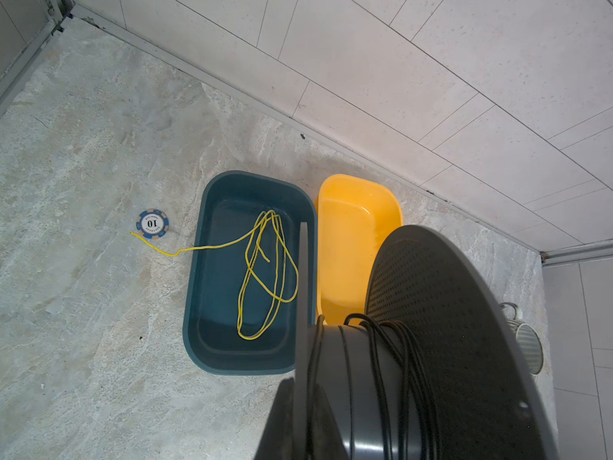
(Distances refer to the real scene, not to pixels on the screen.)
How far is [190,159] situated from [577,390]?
961 millimetres

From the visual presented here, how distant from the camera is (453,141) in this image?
505mm

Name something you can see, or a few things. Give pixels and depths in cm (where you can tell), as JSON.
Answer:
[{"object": "blue bin", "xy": [218, 279], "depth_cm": 36.2}, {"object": "thin black cable", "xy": [405, 358]}, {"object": "yellow-green cord", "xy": [277, 270]}]

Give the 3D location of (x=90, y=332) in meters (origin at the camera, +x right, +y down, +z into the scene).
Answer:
(-0.261, 0.115, 0.291)

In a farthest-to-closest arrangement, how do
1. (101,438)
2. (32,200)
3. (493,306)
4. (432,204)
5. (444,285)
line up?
(432,204) > (32,200) > (101,438) > (444,285) > (493,306)

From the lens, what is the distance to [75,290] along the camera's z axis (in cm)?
29.7

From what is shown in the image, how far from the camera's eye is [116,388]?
0.29 metres

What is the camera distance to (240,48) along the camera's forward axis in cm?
43.0

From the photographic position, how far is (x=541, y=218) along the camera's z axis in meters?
0.64

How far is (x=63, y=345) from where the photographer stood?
0.28m

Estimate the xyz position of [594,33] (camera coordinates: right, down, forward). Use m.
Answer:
(0.340, -0.216, 0.336)

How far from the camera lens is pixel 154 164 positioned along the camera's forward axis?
0.38 m

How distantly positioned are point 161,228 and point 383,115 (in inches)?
16.38

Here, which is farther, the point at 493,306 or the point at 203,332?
the point at 203,332

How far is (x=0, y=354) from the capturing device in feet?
0.83

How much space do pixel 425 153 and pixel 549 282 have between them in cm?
54.3

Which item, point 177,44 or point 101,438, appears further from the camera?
point 177,44

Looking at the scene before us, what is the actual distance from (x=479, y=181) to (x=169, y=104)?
2.036 feet
